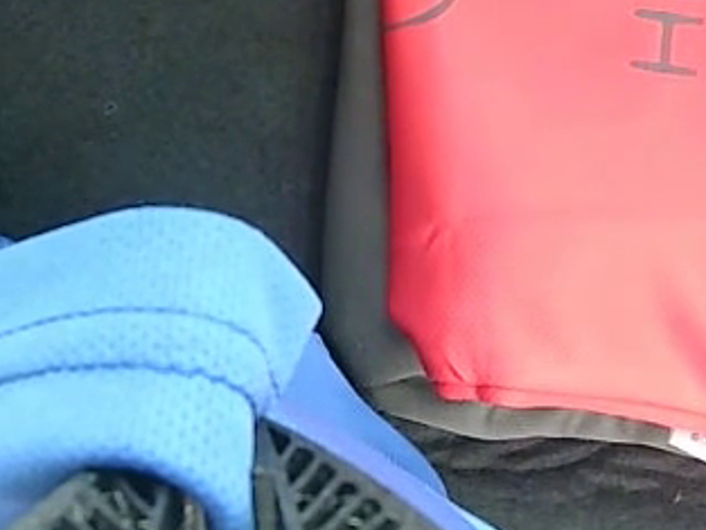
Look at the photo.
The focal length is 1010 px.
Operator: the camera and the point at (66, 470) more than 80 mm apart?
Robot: Yes.
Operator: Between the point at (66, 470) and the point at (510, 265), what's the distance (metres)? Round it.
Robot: 0.13
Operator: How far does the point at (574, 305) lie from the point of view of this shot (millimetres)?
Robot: 226
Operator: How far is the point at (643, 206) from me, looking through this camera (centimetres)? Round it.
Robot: 24
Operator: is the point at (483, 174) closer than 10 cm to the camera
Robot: No.
